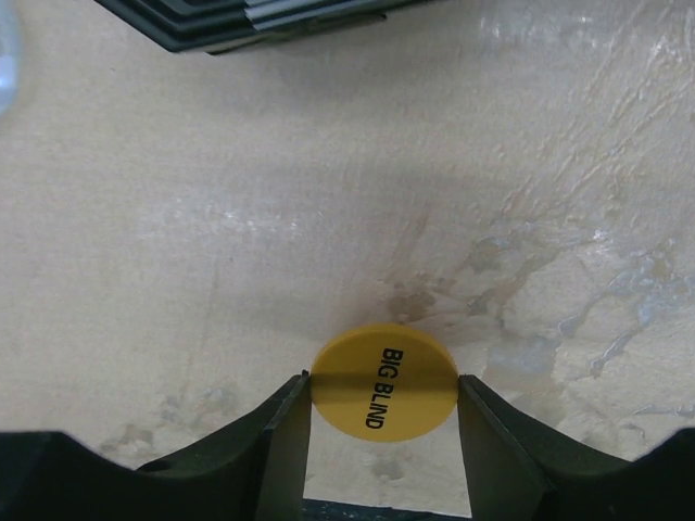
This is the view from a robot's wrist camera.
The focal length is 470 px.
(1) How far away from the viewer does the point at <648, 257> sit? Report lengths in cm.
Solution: 14.1
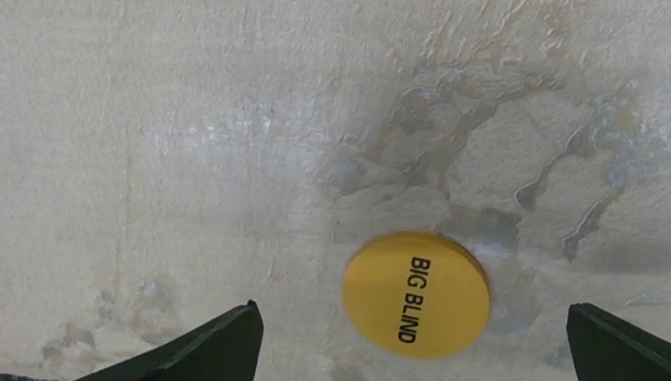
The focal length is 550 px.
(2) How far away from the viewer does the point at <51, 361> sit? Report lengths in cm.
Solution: 24.2
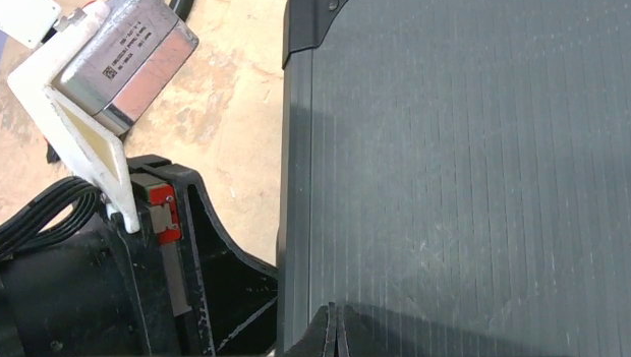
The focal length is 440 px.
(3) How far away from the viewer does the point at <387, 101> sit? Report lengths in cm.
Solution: 15.8
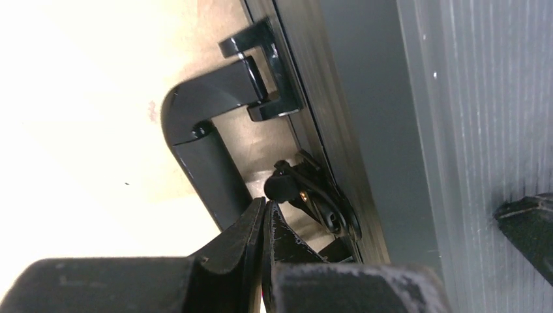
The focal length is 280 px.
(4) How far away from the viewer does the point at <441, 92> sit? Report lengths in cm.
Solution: 6.3
